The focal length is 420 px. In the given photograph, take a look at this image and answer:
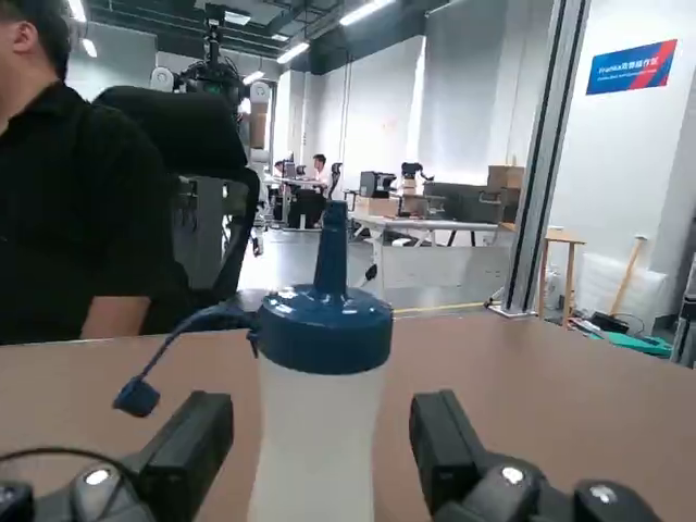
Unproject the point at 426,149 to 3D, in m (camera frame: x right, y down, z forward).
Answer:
(0.944, -1.452, 5.260)

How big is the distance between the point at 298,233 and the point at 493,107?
2809 millimetres

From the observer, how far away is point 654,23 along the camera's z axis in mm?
2914

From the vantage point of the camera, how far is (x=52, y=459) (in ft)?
0.945

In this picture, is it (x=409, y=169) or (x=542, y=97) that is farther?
(x=409, y=169)

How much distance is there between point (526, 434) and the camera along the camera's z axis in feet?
1.213

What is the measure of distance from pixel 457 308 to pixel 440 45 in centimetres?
342.2

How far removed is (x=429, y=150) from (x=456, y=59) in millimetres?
1055

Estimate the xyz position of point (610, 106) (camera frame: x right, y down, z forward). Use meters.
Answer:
(1.989, -1.224, 3.198)

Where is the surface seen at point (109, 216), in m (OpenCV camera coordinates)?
(-0.359, -0.072, 0.620)

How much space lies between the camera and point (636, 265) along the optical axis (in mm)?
2982

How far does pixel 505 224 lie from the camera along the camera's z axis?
101.91 inches

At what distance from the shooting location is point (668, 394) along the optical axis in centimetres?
47.1

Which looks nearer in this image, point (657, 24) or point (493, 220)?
point (493, 220)

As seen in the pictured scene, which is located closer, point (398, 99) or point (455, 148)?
point (455, 148)

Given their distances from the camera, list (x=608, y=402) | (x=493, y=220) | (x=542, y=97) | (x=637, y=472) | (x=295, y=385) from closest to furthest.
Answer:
(x=295, y=385)
(x=637, y=472)
(x=608, y=402)
(x=542, y=97)
(x=493, y=220)

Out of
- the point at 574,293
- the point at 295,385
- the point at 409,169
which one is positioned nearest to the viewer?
the point at 295,385

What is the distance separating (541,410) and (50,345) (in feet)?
1.711

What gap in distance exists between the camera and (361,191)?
8.391ft

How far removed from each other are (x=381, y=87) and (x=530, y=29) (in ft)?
6.980

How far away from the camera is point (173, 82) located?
176.6 cm

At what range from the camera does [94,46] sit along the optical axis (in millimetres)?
5143

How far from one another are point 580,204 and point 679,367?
326.6 cm
